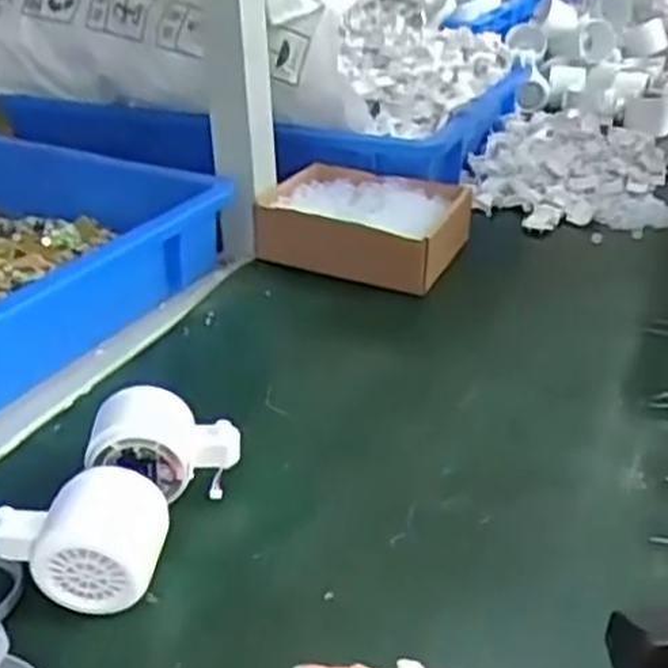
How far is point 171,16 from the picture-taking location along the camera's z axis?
0.906 meters

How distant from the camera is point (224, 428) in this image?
20.09 inches

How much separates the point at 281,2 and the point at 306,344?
360mm

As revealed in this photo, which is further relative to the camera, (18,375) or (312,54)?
(312,54)

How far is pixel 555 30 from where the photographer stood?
1316 mm

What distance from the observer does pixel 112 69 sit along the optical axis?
94.9 cm

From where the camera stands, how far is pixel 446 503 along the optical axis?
49.0 cm

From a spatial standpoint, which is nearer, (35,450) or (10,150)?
(35,450)

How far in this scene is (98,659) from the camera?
417 millimetres

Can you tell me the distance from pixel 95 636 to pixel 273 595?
0.293ft

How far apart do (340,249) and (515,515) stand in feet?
1.092

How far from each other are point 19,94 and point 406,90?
0.475m

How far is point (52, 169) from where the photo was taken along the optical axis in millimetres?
861

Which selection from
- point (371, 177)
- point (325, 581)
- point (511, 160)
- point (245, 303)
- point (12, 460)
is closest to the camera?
point (325, 581)

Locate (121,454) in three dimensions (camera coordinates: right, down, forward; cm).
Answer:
(-11.9, 6.7, 48.1)

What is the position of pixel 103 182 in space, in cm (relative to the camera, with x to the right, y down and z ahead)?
(-22.1, -14.6, 82.9)

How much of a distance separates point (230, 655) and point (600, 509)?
0.222 m

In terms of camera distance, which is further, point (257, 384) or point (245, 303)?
point (245, 303)

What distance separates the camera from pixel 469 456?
0.530 meters

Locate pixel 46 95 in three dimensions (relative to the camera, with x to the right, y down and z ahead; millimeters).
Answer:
(-342, -284, 1033)

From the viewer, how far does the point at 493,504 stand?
1.603ft

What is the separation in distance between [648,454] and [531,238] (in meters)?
0.350

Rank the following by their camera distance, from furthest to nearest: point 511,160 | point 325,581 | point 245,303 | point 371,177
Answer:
point 511,160 → point 371,177 → point 245,303 → point 325,581
